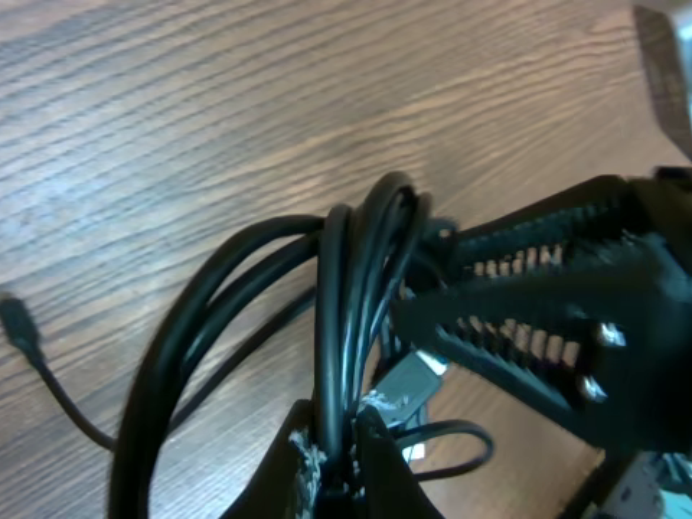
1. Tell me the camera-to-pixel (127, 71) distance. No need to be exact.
249 millimetres
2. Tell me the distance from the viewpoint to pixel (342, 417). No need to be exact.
81 millimetres
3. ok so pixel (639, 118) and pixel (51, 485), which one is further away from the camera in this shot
pixel (639, 118)
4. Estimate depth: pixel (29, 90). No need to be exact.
225 millimetres
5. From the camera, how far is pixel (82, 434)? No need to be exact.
226 millimetres
